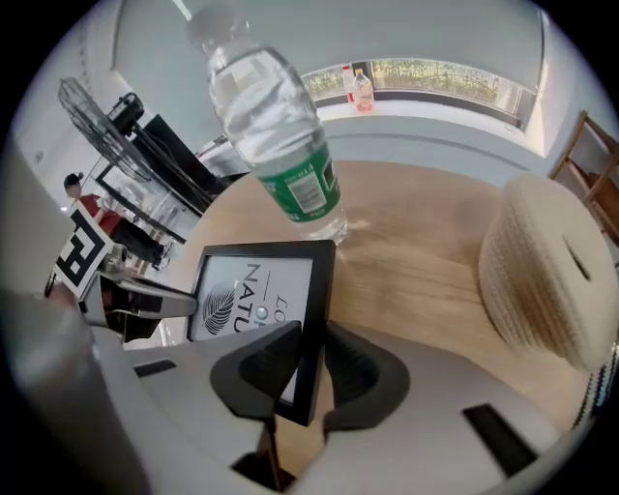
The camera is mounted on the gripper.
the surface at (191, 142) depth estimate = 61.8 inches.
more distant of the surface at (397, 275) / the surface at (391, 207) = The surface at (391, 207).
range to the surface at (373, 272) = 5.9 inches.
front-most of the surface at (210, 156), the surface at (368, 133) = The surface at (368, 133).
